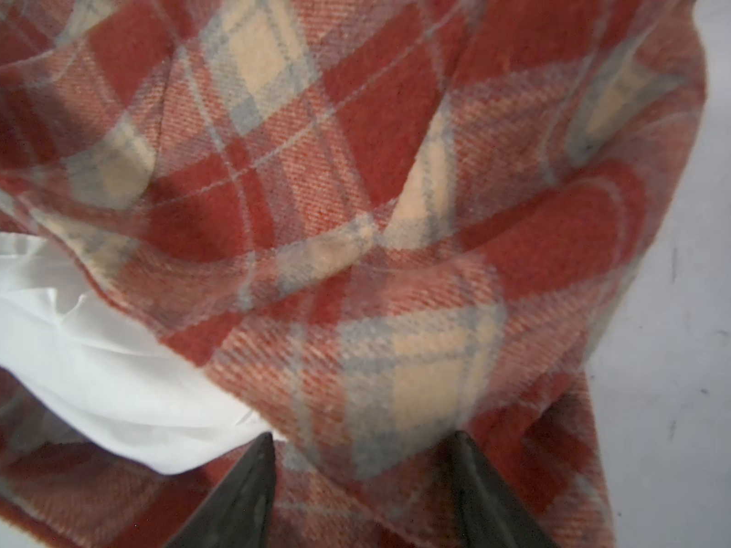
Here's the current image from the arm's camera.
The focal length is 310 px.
What's the depth to the point at (489, 479) in cm? A rough figure will do. Answer in a sentence.
Seen from the camera, the point at (489, 479) lies at a depth of 7 centimetres.
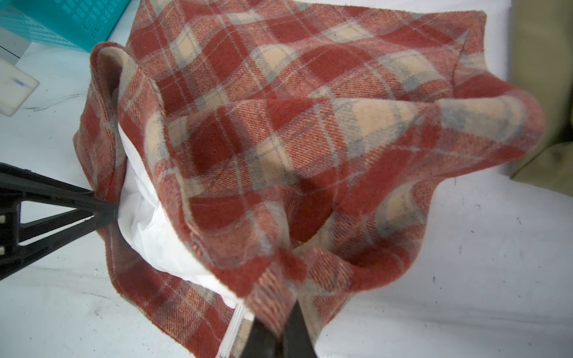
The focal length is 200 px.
What's the depth to the point at (438, 18) in cm? A rough figure will do. Answer in a sentence.
Seen from the camera, the point at (438, 18) lies at a depth of 21 centimetres.
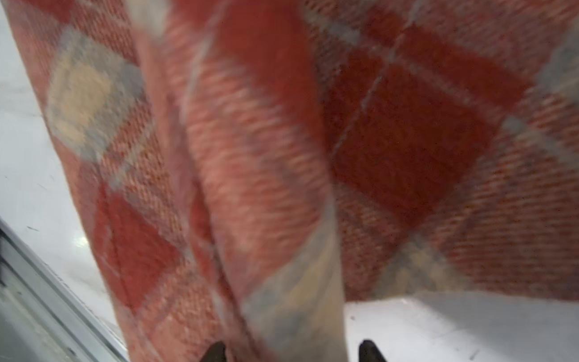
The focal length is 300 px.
What's the depth to the point at (103, 128) in cm? A rough figure will do. Answer in a sentence.
Seen from the camera, the point at (103, 128) lies at a depth of 14 centimetres.
